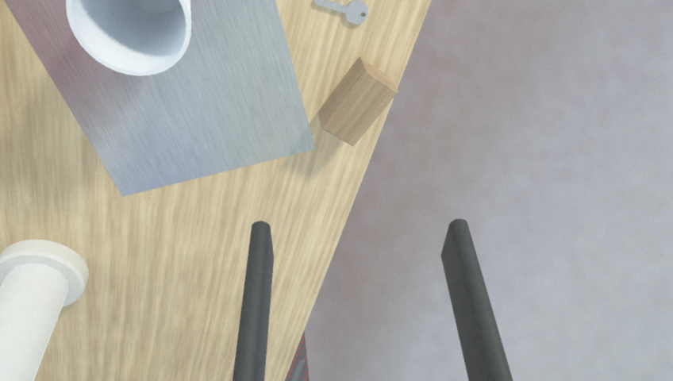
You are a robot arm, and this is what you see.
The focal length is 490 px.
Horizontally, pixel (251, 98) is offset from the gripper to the left.
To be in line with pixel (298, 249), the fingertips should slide 1.7 inches to the left.
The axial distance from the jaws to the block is 10.9 inches.
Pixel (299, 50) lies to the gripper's left.
